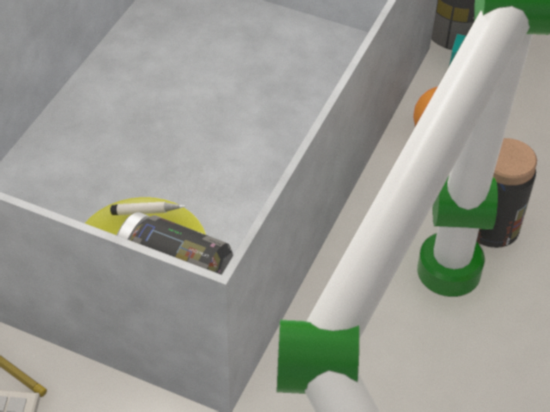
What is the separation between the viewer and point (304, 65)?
56.97 inches

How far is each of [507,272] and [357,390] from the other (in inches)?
19.20

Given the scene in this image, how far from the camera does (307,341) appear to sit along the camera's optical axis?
805 mm

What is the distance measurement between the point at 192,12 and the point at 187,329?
60.8 cm

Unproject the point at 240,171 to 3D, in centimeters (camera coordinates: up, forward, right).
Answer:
(4.1, 132.7, -4.1)

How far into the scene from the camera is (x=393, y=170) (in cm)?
86.2

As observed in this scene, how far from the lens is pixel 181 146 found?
4.436 ft

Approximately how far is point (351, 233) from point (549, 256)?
222mm

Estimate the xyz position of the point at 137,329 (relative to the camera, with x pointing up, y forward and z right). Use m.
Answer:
(-0.117, 1.072, -0.130)

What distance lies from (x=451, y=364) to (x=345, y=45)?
49.5cm

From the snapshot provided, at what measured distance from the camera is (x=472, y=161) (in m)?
1.06

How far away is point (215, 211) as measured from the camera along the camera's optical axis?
128.7cm

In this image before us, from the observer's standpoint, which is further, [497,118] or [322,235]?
[322,235]

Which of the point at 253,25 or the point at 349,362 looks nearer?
the point at 349,362

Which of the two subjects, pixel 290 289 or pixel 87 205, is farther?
pixel 87 205

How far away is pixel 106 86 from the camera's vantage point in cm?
141.7

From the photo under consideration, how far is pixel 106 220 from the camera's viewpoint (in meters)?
1.26
